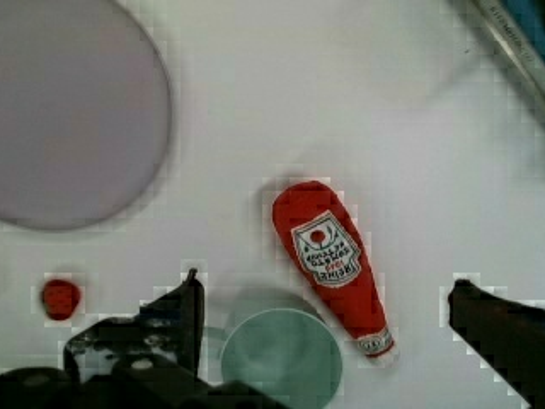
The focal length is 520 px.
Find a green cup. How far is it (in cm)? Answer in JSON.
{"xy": [281, 358], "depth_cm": 53.7}
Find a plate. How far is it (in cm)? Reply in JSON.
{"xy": [45, 109], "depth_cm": 50.5}
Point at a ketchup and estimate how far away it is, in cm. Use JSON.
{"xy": [332, 264], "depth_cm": 49.3}
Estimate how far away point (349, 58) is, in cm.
53.6
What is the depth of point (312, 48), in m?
0.54
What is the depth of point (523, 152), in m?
0.54
